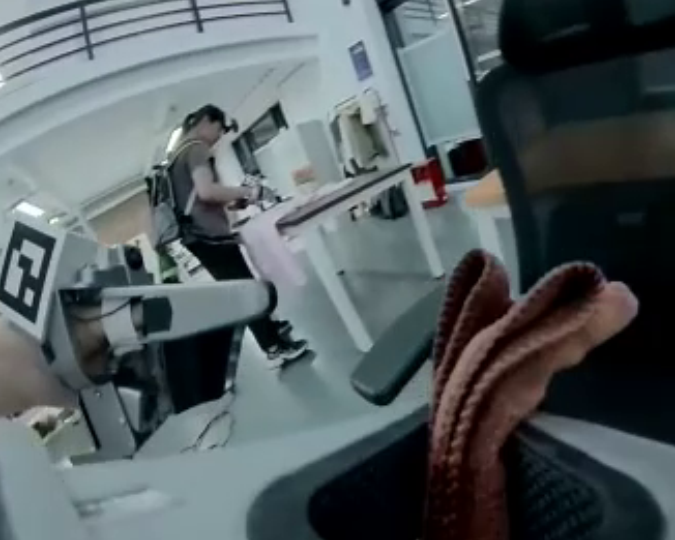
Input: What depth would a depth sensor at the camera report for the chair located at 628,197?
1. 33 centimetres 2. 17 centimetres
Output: 1
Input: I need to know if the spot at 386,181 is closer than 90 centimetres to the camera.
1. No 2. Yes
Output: 1
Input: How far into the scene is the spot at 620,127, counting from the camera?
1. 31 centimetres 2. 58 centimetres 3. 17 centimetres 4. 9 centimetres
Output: 1
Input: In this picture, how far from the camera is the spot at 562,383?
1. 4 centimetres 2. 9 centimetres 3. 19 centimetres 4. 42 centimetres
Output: 4
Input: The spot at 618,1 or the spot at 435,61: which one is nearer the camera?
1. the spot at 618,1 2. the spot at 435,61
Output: 1
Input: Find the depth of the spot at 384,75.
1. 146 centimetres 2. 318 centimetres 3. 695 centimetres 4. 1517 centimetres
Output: 2
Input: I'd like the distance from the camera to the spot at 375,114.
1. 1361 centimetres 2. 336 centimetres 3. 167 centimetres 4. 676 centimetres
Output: 2
